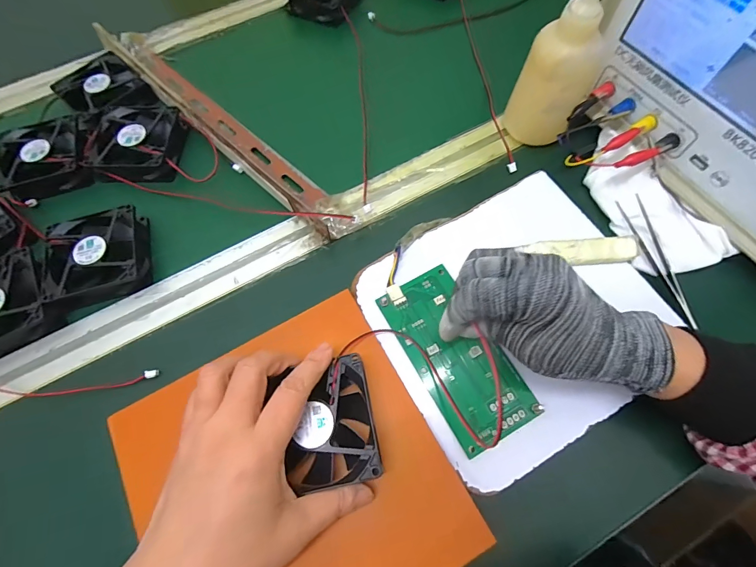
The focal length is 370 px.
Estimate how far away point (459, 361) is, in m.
0.281
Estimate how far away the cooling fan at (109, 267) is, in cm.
33.6
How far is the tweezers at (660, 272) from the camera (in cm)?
31.2
